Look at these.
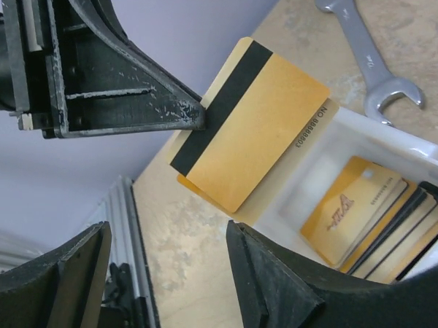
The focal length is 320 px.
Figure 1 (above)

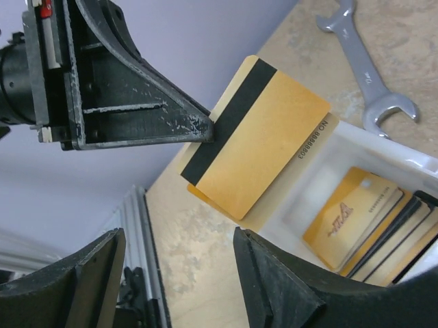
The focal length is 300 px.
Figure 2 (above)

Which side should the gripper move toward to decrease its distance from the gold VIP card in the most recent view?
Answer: Right.
